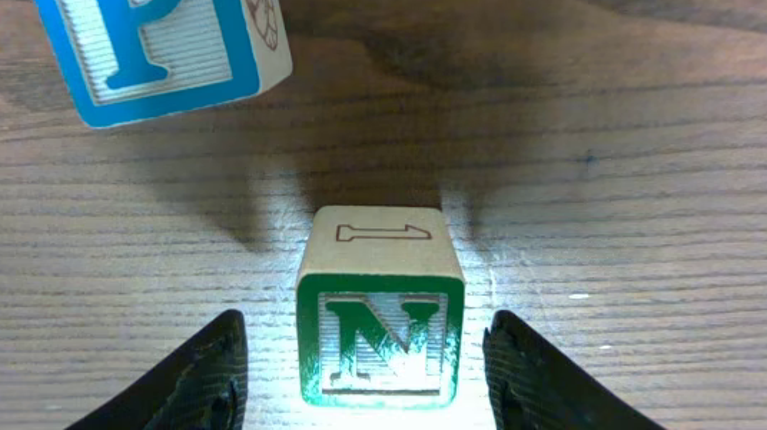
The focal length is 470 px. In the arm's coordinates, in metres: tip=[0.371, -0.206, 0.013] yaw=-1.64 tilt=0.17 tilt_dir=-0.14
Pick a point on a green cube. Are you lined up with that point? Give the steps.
Green cube: pixel (379, 292)
Where the gripper would land: (357, 337)
Error right in the picture: about 0.004 m
Error up in the picture: about 0.016 m
Picture right, in the arm's axes = (cos(yaw), sin(yaw)) = (cos(-1.64), sin(-1.64)) = (-0.069, -0.998)
Picture up, in the arm's axes = (-sin(yaw), cos(yaw)) = (0.998, -0.069)
Move = error right * picture right + error up * picture up = 0.004 * (-0.069, -0.998) + 0.016 * (0.998, -0.069) = (0.016, -0.005) m
Goal = tip + move = (0.371, -0.206) + (0.016, -0.005) = (0.387, -0.211) m
Distance to move = sqrt(0.016^2 + (-0.005)^2) = 0.017 m
Lined up (within 0.02 m)? 0.017 < 0.02, so yes
